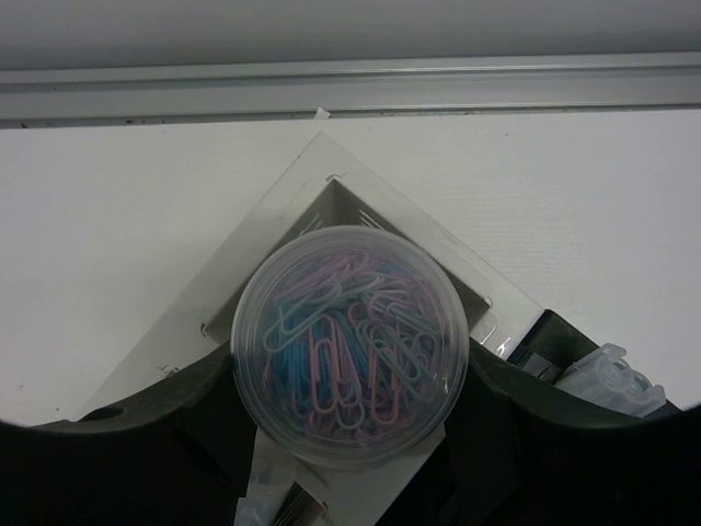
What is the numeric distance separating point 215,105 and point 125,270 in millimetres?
136

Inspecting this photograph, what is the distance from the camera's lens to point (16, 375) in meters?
0.285

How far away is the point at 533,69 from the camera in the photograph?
317 millimetres

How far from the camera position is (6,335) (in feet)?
0.949

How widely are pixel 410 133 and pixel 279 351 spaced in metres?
0.226

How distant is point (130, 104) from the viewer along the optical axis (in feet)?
1.057

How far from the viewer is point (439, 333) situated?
4.36 inches

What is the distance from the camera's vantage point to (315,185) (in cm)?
15.9

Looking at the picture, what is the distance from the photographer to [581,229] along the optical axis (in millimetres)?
283

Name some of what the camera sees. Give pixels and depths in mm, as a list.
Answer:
- white box (319, 176): 160 mm
- black box (553, 341): 151 mm
- metal rail (351, 92): 319 mm

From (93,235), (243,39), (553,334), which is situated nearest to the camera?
(553,334)

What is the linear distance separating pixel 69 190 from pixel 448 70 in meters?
0.287

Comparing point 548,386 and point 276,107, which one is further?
point 276,107

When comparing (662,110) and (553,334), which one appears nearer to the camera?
(553,334)

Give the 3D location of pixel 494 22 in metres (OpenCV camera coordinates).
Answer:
(0.098, -0.173, 0.302)

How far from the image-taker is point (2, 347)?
28.8cm

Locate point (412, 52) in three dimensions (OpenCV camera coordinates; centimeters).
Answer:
(4.4, -16.5, 33.0)

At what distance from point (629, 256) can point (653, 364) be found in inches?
2.74
